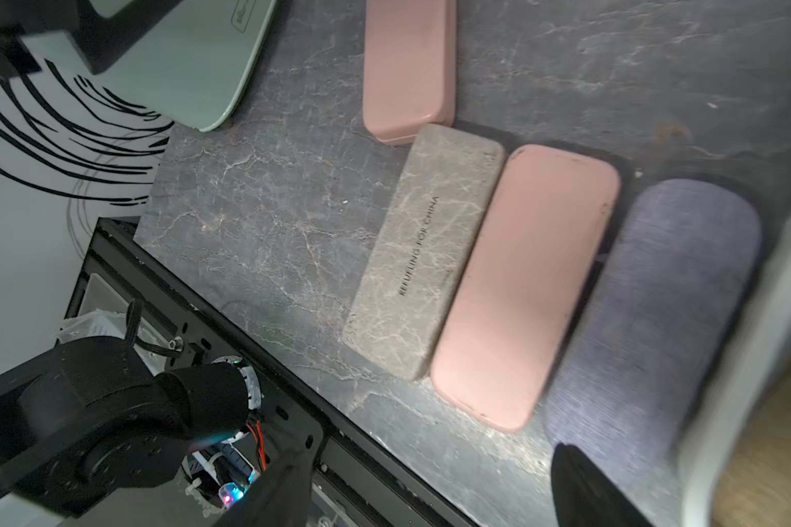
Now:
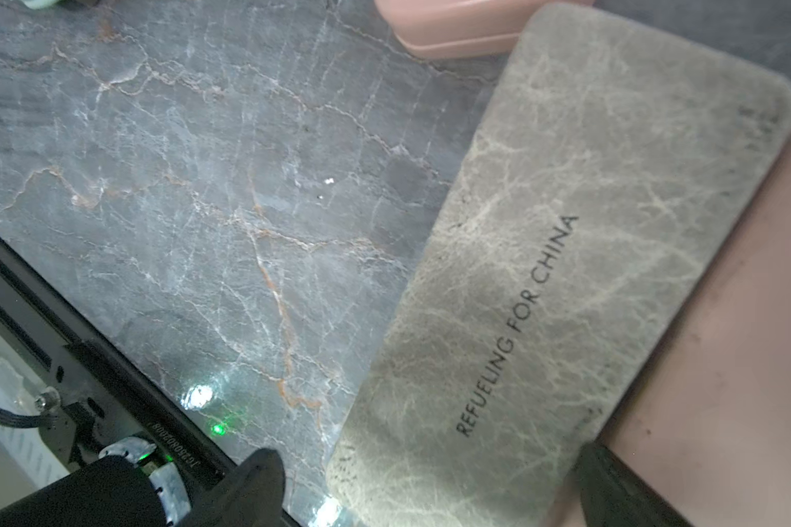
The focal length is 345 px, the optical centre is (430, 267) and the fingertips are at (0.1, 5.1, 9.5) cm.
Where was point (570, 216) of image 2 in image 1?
[435, 196]
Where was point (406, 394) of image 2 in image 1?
[378, 282]
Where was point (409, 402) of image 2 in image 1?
[379, 285]
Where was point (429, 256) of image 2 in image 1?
[386, 220]
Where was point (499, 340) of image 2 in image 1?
[414, 250]
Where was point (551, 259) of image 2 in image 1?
[430, 214]
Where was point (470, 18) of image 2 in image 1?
[400, 129]
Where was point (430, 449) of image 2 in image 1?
[388, 305]
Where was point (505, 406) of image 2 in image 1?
[417, 278]
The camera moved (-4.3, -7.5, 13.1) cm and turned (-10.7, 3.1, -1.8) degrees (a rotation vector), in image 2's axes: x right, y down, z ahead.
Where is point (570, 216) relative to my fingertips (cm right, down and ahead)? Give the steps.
Match in image 1: (435, 196)
Lens distortion: small
Corrected for the turn = (435, 196) rotated by (10.7, -3.1, 1.8) degrees = (419, 125)
Shift in x = 419 - 570 = -151 px
Pixels from centre = 419 - 430 = -11 px
Depth = (focal length * move right - pixels from centre * move ahead) / shift = (345 * (-4.3) - (-11) * 13.1) / (-151) = (-1483.5 - (-144.1)) / (-151) = -1339.4 / (-151) = 8.9 cm
Right of the camera = (x - centre x) * depth / focal length = (570 - 430) * 8.9 / 345 = 3.6 cm
Down from the camera = (y - centre y) * depth / focal length = (216 - 267) * 8.9 / 345 = -1.3 cm
Offset = (right, down, depth) - fingertips = (3.6, -1.3, 8.9) - (0.1, 5.1, 9.5) = (3.5, -6.4, -0.6) cm
Between the fingers? no
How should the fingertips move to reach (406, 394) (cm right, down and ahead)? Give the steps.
Match in image 1: (378, 282)
Lens distortion: small
Corrected for the turn = (378, 282) rotated by (10.7, -3.1, 1.8) degrees = (359, 215)
Shift in y = 215 - 394 = -179 px
Pixels from centre = 215 - 267 = -52 px
Depth = (focal length * move down - pixels from centre * move ahead) / shift = (345 * (-7.5) - (-52) * 13.1) / (-179) = (-2587.5 - (-681.2)) / (-179) = -1906.3 / (-179) = 10.6 cm
Right of the camera ~ -0.7 cm
Down from the camera ~ 3.7 cm
Offset = (right, down, depth) - fingertips = (-0.7, 3.7, 10.6) - (0.1, 5.1, 9.5) = (-0.8, -1.4, 1.1) cm
Between the fingers? no
